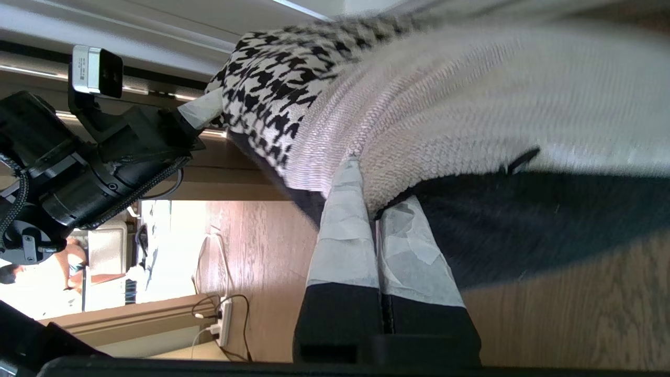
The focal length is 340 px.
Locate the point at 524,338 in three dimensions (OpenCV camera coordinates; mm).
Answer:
(282, 225, 505)

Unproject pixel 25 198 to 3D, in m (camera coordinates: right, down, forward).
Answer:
(-0.307, 0.009, 0.328)

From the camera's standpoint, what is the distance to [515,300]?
0.512 m

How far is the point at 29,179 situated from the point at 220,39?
0.403 m

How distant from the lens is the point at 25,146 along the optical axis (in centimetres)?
31.0

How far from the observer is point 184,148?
0.337 m

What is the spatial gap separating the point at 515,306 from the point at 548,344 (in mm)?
63

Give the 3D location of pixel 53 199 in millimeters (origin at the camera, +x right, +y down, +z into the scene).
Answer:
(-288, 10, 337)

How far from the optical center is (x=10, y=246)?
0.347m

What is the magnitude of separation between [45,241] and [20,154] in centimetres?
10.0

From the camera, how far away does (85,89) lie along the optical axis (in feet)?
1.043

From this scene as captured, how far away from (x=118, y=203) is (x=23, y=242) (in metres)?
0.106

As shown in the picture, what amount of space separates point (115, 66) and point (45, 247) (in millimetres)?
206

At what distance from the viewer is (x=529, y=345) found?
1.638 feet

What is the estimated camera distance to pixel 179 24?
55.6cm

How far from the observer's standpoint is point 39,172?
32.3 centimetres

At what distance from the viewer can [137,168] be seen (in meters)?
0.334
